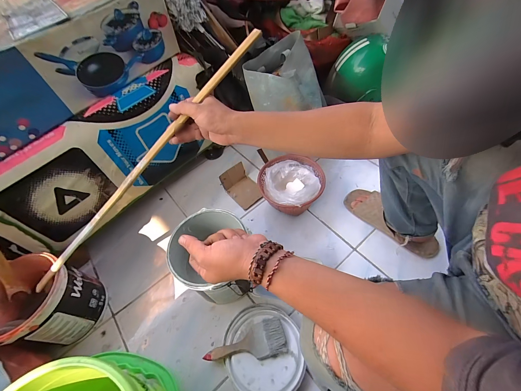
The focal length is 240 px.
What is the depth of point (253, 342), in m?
0.521
